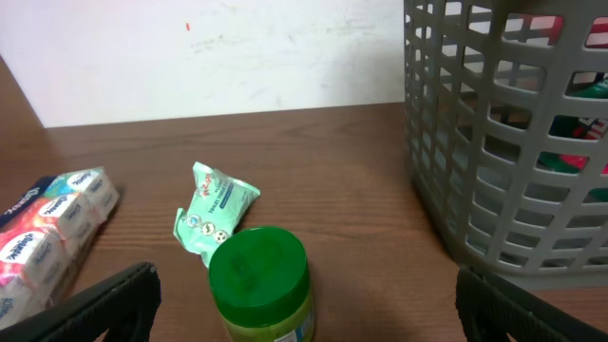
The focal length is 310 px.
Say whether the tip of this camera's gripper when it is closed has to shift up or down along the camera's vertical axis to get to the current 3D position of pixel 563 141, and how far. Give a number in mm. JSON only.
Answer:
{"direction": "up", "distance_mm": 50}

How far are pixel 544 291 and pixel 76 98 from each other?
0.783 meters

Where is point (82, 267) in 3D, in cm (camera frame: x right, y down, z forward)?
(-23.4, 10.0, 32.0)

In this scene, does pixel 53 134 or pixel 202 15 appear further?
pixel 53 134

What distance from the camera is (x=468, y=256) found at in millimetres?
260

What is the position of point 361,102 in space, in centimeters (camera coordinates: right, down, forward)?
(11.0, -13.7, 61.1)

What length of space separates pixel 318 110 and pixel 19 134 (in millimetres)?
583

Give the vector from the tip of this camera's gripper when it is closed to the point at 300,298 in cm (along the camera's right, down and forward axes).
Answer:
(-0.2, 4.8, 10.3)

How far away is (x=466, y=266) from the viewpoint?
273 mm

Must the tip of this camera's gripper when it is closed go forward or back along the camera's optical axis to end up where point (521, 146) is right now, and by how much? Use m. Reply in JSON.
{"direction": "forward", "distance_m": 0.080}

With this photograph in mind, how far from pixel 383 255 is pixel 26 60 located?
2.324 ft

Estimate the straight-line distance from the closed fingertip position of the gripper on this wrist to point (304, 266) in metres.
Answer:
0.110

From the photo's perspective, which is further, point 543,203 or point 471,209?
point 471,209

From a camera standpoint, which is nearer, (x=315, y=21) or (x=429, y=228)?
(x=429, y=228)

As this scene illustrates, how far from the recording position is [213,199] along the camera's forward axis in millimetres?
327

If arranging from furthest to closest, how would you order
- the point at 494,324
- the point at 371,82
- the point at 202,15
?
1. the point at 371,82
2. the point at 202,15
3. the point at 494,324

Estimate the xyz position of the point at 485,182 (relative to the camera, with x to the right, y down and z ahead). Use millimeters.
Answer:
(123, 8, 209)

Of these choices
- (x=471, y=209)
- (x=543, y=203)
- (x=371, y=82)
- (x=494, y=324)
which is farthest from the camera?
(x=371, y=82)

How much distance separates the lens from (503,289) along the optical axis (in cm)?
7.2

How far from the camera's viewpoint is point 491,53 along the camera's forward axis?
16.5cm

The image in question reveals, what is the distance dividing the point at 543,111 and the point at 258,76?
0.497 m

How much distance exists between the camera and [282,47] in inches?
21.78

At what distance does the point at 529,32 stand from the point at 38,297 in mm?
577

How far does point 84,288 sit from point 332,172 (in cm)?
30.8

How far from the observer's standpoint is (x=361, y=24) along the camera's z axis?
53.0 cm

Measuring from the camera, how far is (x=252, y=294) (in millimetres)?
187

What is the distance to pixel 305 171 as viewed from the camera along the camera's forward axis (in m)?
0.438
